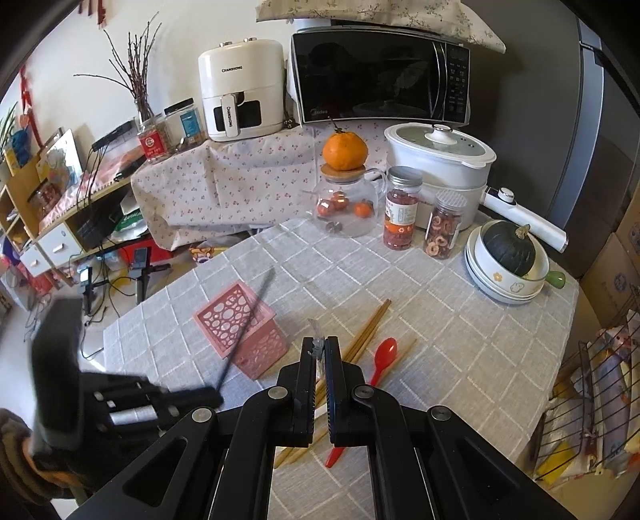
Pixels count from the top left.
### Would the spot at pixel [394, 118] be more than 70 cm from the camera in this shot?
no

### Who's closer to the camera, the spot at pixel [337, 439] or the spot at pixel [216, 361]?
spot at pixel [337, 439]

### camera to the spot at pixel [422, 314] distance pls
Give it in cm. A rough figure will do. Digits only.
35

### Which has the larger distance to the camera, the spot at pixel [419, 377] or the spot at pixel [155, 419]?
spot at pixel [419, 377]

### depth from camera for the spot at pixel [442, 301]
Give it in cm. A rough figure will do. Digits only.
37

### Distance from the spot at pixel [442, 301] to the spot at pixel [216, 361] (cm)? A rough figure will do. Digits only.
36

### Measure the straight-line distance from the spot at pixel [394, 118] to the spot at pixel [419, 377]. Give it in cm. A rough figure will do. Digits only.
60

